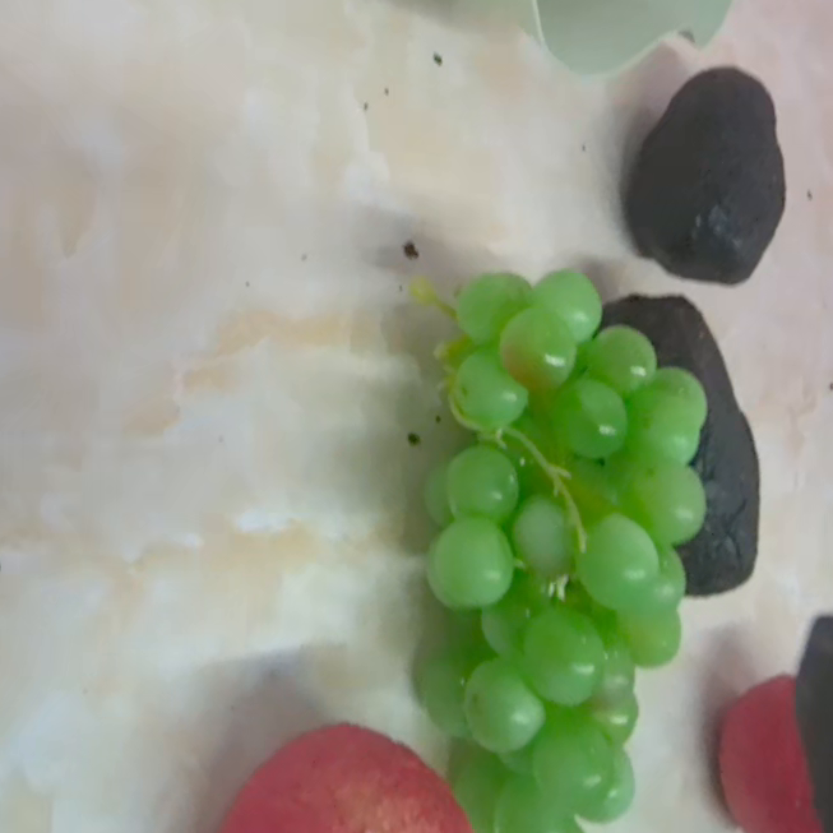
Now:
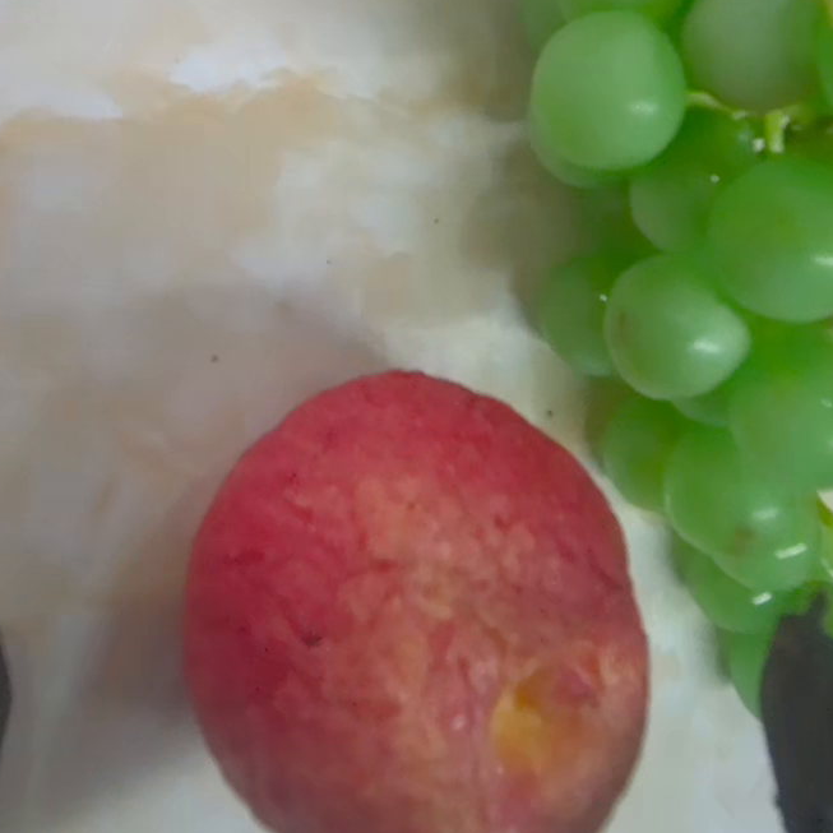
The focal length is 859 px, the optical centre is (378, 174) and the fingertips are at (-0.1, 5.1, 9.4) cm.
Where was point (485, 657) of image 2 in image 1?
out of view
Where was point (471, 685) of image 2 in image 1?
out of view
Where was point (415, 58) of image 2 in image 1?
[361, 514]
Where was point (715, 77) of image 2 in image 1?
[527, 556]
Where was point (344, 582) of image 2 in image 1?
out of view
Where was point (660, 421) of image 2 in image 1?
[492, 770]
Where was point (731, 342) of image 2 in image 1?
[533, 716]
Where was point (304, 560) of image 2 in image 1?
out of view
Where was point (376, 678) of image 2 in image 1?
out of view
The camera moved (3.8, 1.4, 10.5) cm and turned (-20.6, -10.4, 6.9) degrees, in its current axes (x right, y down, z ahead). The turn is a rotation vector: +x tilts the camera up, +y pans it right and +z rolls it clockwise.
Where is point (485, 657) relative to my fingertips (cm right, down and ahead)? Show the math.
In image 1: out of view, so can't triangulate
Depth: about 8.8 cm
Right of the camera: about 1.1 cm
Down from the camera: about 4.6 cm
Offset = (right, down, depth) - fingertips = (1.1, 4.6, 8.8) - (-0.1, 5.1, 9.4) = (1.2, -0.5, -0.6) cm
Would closing now pinch that exact spot? yes
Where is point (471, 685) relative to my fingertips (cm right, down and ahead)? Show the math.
In image 1: out of view, so can't triangulate
Depth: about 8.7 cm
Right of the camera: about 0.9 cm
Down from the camera: about 4.8 cm
Offset = (right, down, depth) - fingertips = (0.9, 4.8, 8.7) - (-0.1, 5.1, 9.4) = (1.0, -0.3, -0.7) cm
Would closing now pinch that exact spot? yes
